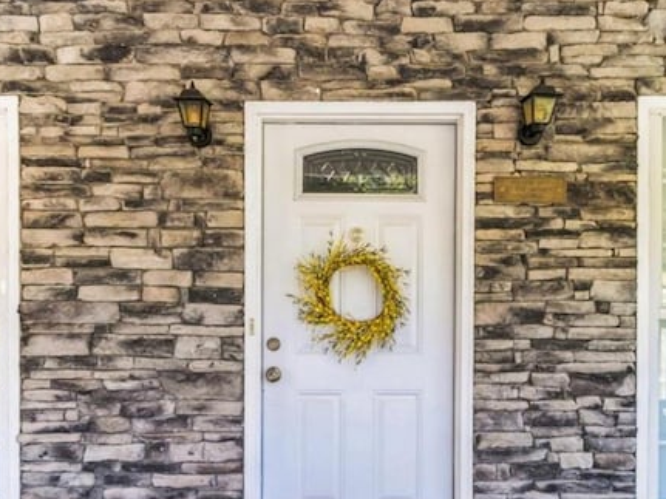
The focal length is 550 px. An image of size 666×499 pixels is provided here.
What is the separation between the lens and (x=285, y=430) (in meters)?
2.62

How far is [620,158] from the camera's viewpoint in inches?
99.5

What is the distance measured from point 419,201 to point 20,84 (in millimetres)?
1908

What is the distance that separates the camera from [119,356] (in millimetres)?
2575

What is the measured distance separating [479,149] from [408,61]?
519 millimetres

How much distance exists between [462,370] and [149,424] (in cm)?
147

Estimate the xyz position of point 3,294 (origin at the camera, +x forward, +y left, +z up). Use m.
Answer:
(2.60, 1.51, -0.21)

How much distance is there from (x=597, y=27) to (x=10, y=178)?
2.78m

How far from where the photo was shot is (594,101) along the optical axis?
2541mm

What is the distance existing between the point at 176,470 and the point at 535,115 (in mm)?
2263

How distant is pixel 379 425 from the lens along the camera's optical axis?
2.61m

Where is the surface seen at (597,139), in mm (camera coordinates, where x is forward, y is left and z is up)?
(2532, -1219, 504)

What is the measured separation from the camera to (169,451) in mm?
2545

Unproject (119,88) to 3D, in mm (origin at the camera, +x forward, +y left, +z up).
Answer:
(2613, 974, 733)

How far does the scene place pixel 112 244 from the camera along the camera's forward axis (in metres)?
2.59

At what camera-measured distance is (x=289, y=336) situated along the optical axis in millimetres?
2633

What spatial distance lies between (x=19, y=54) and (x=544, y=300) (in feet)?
8.72

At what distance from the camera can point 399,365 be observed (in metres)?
2.62
